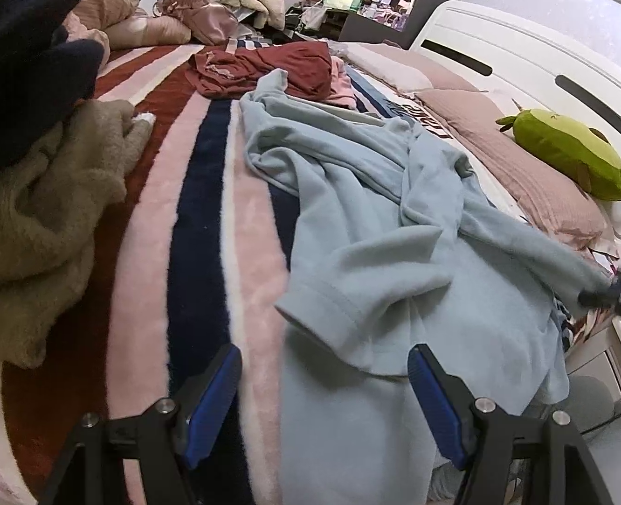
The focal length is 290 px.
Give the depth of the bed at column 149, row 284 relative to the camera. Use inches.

5.4 inches.

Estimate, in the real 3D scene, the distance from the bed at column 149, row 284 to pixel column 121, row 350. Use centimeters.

4.0 centimeters.

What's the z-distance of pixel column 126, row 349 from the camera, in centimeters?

11.0 centimeters.

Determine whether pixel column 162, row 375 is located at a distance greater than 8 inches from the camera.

No.

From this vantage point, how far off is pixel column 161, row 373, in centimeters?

11.0 centimeters.

